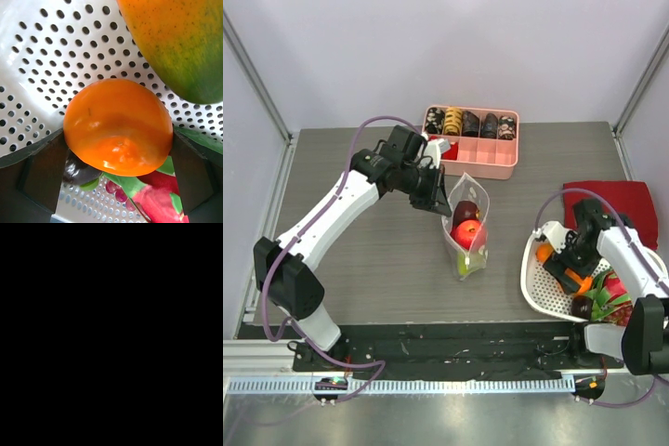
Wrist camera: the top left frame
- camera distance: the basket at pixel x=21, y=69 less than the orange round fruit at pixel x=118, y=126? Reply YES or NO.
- NO
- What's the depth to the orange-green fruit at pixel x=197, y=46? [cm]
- 8.4 centimeters
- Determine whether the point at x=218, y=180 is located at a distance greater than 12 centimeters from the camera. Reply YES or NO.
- NO
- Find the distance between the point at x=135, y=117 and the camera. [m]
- 0.111 meters
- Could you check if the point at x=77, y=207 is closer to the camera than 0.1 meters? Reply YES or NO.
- NO
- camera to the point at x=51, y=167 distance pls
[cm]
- 11.1 centimeters
